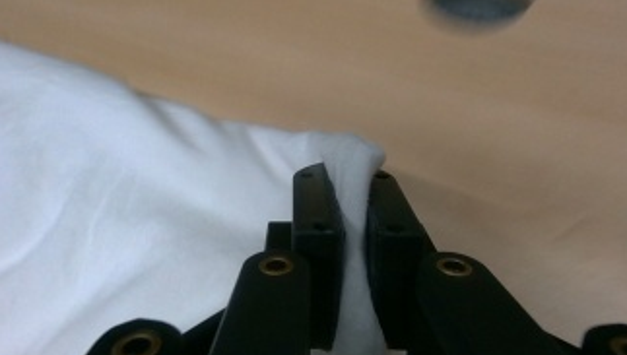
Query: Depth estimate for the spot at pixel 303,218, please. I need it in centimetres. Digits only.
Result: 8.2
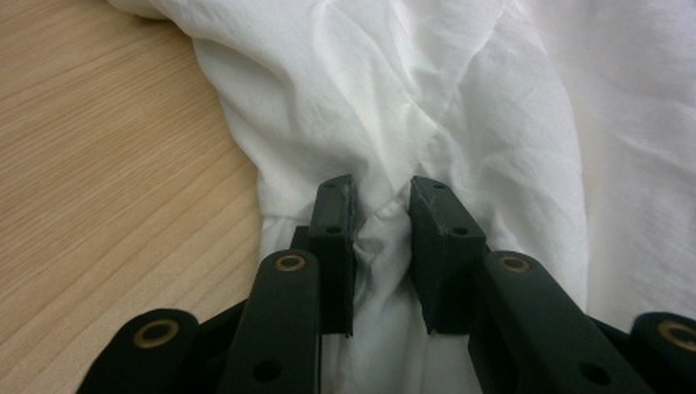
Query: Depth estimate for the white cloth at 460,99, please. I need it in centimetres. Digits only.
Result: 14.4
